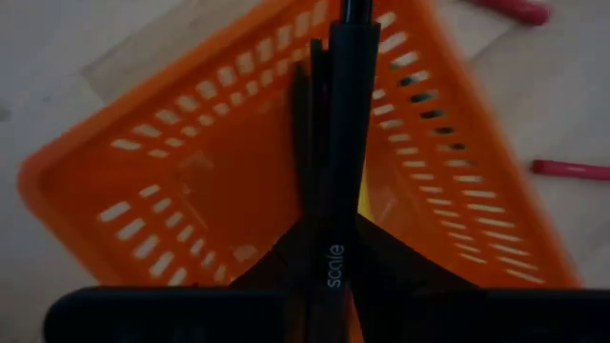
the bin at (191, 181) camera depth:
13 cm
lens-to-black pen at (335, 191) distance:
8 cm
the bin at (191, 181) / pixel (15, 181) distance:
7 cm
pixel (413, 120) z distance from camera:
12 cm
